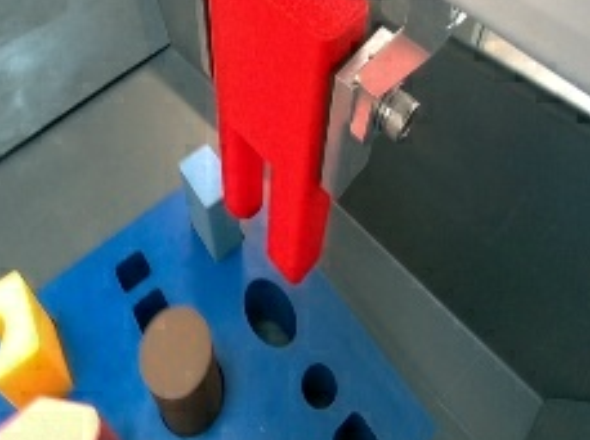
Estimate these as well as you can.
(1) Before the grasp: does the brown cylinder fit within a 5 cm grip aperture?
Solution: Yep
